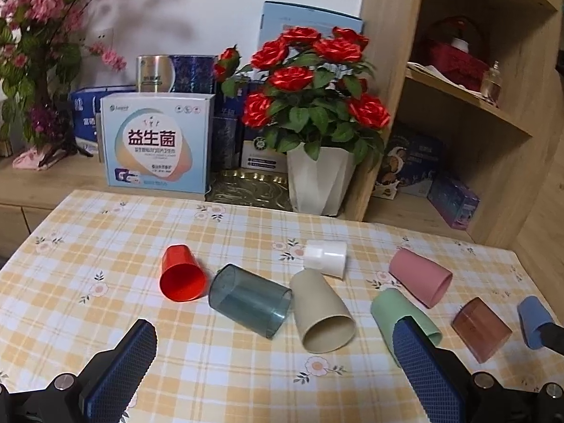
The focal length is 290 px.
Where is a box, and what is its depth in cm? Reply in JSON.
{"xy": [156, 137], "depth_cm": 61.4}
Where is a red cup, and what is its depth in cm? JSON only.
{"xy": [183, 281], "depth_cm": 40.7}
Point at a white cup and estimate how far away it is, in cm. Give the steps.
Pixel: (326, 257)
Endpoints: (304, 253), (345, 261)
Apparent size = √((345 − 304)² + (261 − 253)²) = 42 px
Actual size ≈ 6.7 cm
Depth = focal length × actual size ÷ apparent size = 290 × 6.7 ÷ 42 = 46.3 cm
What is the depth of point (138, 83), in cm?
63.2
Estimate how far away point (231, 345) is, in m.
0.35
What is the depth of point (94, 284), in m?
0.38
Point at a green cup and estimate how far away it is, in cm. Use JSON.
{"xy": [389, 307], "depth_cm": 37.5}
